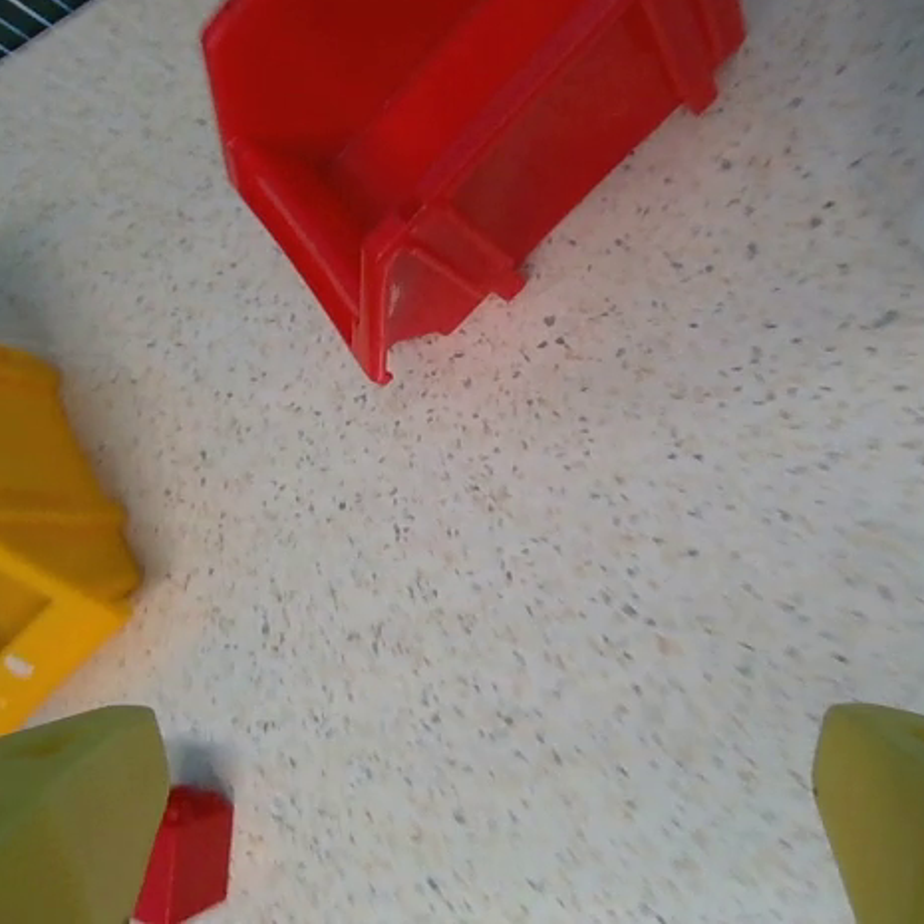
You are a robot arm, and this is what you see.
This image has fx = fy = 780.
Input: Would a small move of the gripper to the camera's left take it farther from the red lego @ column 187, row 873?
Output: no
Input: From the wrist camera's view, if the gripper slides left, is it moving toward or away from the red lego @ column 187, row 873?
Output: toward
